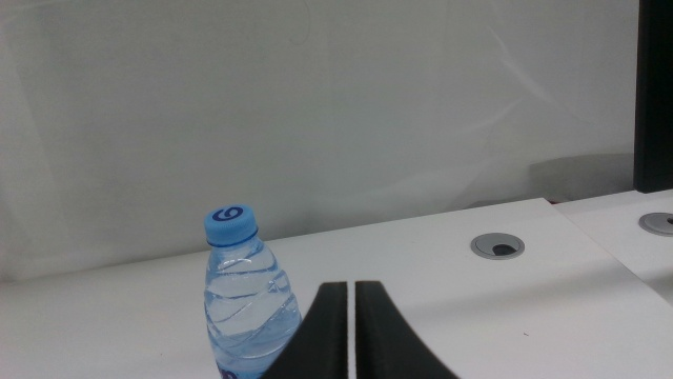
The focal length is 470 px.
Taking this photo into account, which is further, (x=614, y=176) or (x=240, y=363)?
(x=614, y=176)

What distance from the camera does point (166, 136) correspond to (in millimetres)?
556

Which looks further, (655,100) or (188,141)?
(188,141)

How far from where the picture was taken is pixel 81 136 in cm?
54.2

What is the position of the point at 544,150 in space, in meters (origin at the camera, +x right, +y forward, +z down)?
(0.290, 0.645, -0.057)

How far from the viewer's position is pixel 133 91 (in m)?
0.530

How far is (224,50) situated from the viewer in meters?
0.527

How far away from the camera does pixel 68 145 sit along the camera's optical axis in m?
0.545

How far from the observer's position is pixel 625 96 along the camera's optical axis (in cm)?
63.4

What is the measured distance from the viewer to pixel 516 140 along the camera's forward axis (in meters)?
0.634

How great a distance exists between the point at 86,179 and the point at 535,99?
1.850 ft

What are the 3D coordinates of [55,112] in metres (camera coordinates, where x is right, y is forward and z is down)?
(-0.304, 0.528, -0.088)

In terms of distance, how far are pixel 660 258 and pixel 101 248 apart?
0.631 m

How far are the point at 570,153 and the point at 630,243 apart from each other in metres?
0.178

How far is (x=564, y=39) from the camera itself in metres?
0.590

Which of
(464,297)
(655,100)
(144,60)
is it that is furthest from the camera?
(144,60)

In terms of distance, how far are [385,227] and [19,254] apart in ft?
1.501
